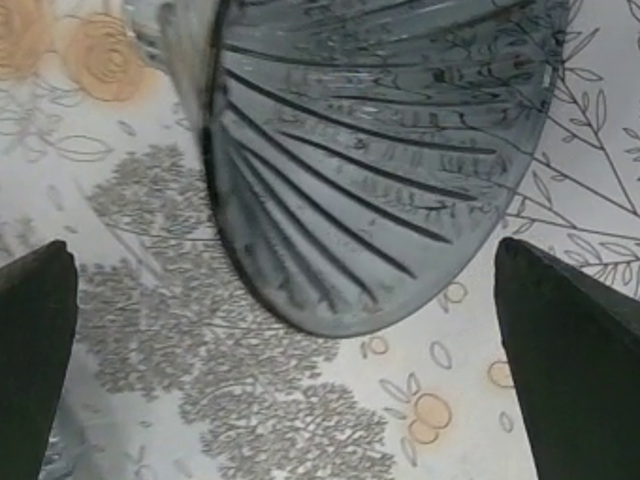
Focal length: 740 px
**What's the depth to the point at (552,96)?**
18.3 cm.

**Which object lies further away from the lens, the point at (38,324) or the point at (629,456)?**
The point at (38,324) is deeper.

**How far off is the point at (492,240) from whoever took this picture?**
It's roughly 19.9 cm from the lens.

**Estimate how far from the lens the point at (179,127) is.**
Depth: 21.6 cm.

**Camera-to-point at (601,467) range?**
About 10.3 cm.

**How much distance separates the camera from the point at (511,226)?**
Approximately 19.6 cm.

